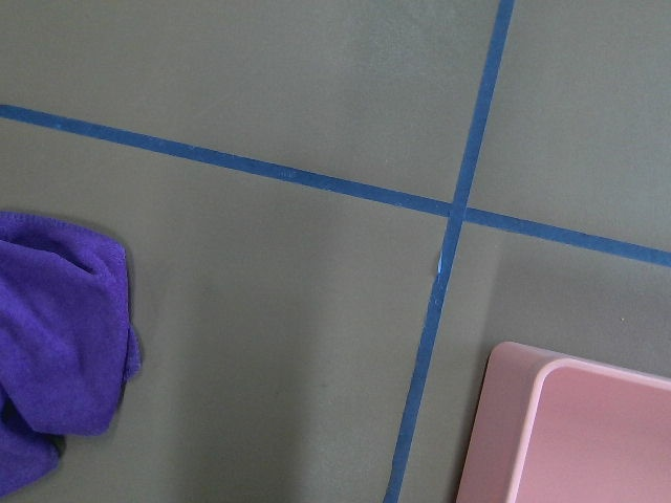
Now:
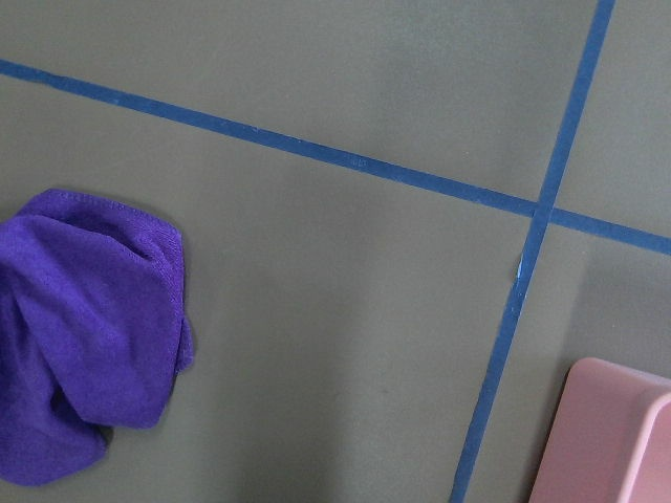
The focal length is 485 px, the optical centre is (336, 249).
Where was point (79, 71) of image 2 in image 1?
[21, 99]
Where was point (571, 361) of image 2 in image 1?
[491, 346]
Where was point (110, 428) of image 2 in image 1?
[62, 436]
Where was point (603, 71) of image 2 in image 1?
[503, 84]
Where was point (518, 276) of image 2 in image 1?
[439, 271]
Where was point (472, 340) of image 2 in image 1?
[401, 332]
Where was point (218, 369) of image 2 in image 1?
[166, 374]
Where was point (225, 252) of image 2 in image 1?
[168, 262]
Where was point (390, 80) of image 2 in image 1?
[314, 97]
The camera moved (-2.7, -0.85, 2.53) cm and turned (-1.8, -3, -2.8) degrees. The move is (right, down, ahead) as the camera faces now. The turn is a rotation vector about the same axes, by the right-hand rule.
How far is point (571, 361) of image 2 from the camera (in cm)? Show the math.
Same point in image 1: (491, 346)
Lens distortion: small
With the camera's turn undone = (491, 346) rotated by (1.8, 3, 2.8) degrees = (514, 340)
Shift in x = 514 − 571 = -57 px
Pixels from centre = 514 − 336 = 178 px
Depth = (focal length × move right − pixels from centre × move ahead) ÷ shift = (485 × (-2.7) − 178 × 2.53) ÷ (-57) = (-1309.5 − 450.34) ÷ (-57) = -1759.84 ÷ (-57) = 30.9 cm
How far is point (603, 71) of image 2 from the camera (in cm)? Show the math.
Same point in image 1: (503, 84)
Lens distortion: small
With the camera's turn undone = (503, 84) rotated by (1.8, 3, 2.8) degrees = (543, 73)
Shift in x = 543 − 603 = -60 px
Pixels from centre = 543 − 336 = 207 px
Depth = (focal length × move right − pixels from centre × move ahead) ÷ shift = (485 × (-2.7) − 207 × 2.53) ÷ (-60) = (-1309.5 − 523.71) ÷ (-60) = -1833.21 ÷ (-60) = 30.6 cm
